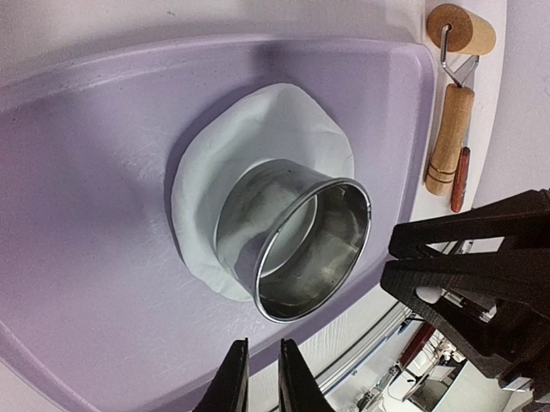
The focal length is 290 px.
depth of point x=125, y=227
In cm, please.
10.7 centimetres
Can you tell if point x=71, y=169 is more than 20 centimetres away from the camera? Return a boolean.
false
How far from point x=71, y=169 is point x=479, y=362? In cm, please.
17.6 centimetres
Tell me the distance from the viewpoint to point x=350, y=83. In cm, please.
15.0 centimetres
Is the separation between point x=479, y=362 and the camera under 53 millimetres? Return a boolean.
false
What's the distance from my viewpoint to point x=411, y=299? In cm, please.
10.3 centimetres
